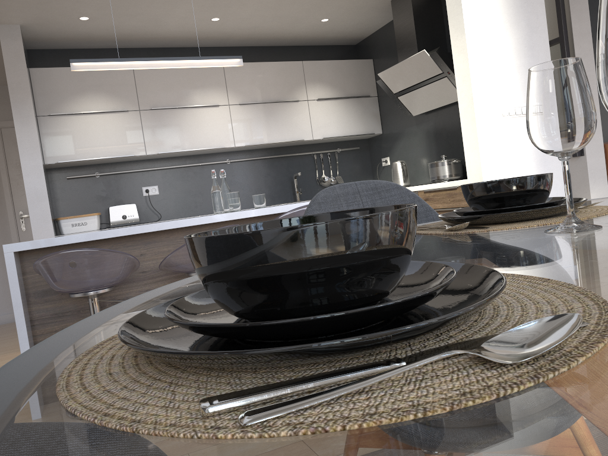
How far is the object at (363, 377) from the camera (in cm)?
37.2
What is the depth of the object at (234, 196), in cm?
313.4
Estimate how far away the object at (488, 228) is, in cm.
98.2
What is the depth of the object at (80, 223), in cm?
463.7
